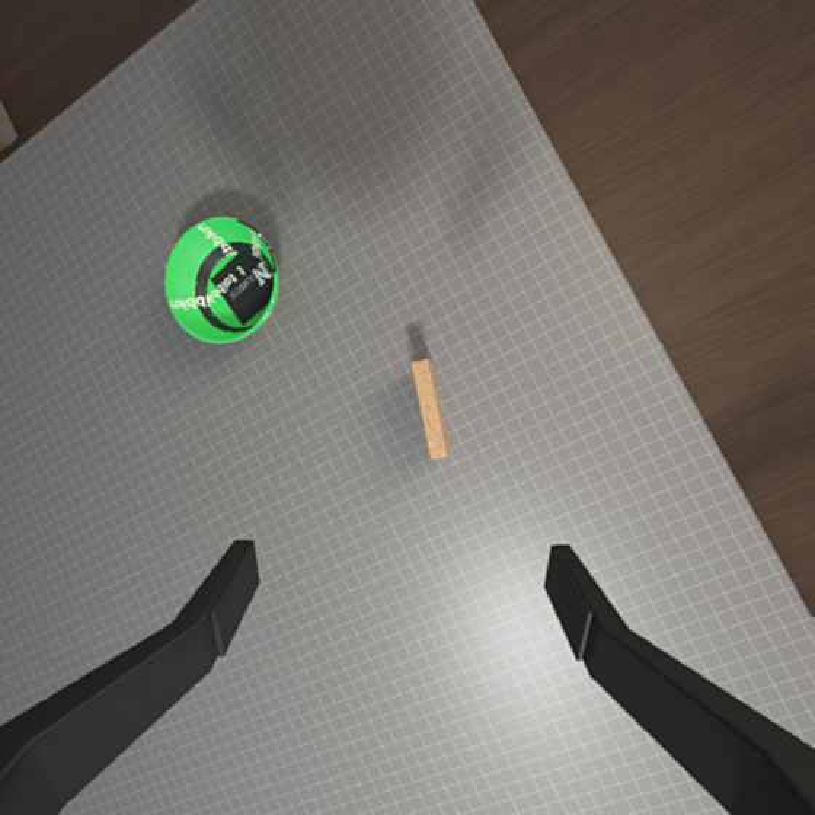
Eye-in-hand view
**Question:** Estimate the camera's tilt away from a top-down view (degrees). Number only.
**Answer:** 10

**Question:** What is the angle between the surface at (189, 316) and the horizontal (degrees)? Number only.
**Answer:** 63

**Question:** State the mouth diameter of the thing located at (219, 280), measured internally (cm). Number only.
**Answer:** 8.1

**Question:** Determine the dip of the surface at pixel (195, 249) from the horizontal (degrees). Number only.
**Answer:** 62

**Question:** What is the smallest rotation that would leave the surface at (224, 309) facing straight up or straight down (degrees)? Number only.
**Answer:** 0

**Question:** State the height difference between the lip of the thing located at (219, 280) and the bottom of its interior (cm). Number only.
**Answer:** 2.3

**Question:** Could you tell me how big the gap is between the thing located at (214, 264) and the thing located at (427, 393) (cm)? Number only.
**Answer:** 10.1

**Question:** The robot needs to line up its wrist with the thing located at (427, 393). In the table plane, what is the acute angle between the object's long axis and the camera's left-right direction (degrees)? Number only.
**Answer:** 78

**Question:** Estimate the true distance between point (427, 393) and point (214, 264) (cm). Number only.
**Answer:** 19.0

